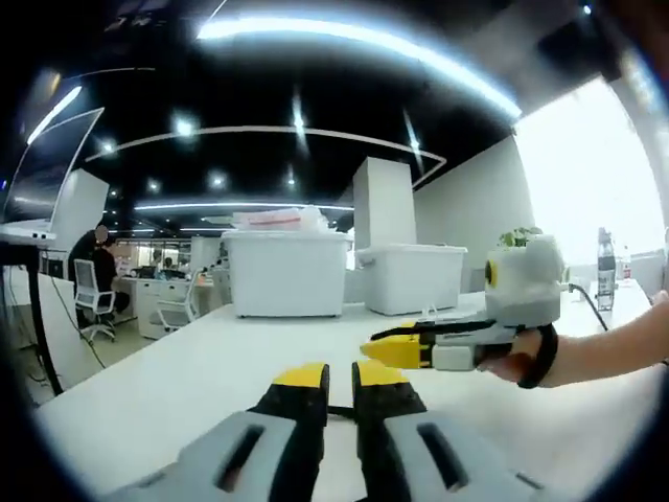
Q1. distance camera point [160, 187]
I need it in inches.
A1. 141.2

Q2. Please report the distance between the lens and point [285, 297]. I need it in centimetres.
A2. 68.0

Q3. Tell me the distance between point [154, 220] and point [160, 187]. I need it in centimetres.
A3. 137.9

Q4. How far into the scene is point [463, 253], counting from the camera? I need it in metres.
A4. 0.795

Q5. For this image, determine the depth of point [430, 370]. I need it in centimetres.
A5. 28.2

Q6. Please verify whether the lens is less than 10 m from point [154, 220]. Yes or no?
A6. Yes.

